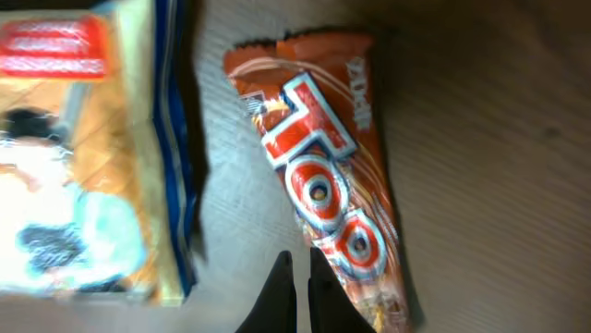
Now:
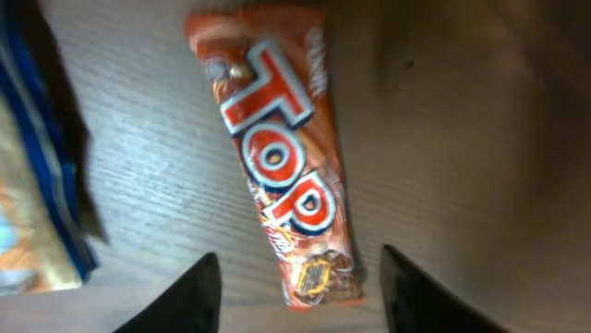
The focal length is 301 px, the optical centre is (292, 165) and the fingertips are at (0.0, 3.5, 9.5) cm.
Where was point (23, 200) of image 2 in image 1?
[157, 227]
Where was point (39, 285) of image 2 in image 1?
[154, 297]
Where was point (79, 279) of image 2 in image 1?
[183, 297]
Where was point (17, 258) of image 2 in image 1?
[144, 274]
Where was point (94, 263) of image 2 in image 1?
[195, 280]
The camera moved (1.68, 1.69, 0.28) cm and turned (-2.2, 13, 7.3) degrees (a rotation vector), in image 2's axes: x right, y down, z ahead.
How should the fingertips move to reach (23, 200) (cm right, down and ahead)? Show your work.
Match in image 1: (157, 227)
Lens distortion: small
Corrected for the turn = (157, 227) rotated by (2.2, -13, -7.3) degrees = (76, 246)
Disparity in x = 76 - 23 = 53 px
Pixels from centre = 76 - 292 = -216 px
Depth = (focal length · move right - pixels from centre · move ahead) / disparity = (301 · 1.68 - (-216) · 0.28) / 53 = (505.68 - (-60.48)) / 53 = 566.16 / 53 = 10.7 cm
Right of the camera = (x - centre x) · depth / focal length = (23 - 292) · 10.7 / 301 = -9.6 cm
Down from the camera = (y - centre y) · depth / focal length = (200 - 165) · 10.7 / 301 = 1.2 cm
From the fingertips = (right, down, depth) - fingertips = (-9.6, 1.2, 10.7) - (0.0, 3.5, 9.5) = (-9.6, -2.3, 1.2) cm
If I closed now, would that point be between the fingertips? no
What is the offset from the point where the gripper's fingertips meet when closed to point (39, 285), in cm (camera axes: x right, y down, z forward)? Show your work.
Match in image 1: (154, 297)
Lens distortion: small
Corrected for the turn = (154, 297) rotated by (2.2, -13, -7.3) degrees = (85, 323)
Disparity in x = 85 - 39 = 46 px
Pixels from centre = 85 - 292 = -207 px
Depth = (focal length · move right - pixels from centre · move ahead) / disparity = (301 · 1.68 - (-207) · 0.28) / 46 = (505.68 - (-57.96)) / 46 = 563.64 / 46 = 12.3 cm
Right of the camera ≈ -10.5 cm
Down from the camera ≈ 5.0 cm
From the fingertips = (right, down, depth) - fingertips = (-10.5, 5.0, 12.3) - (0.0, 3.5, 9.5) = (-10.5, 1.5, 2.8) cm
If I closed now, would that point be between the fingertips? no
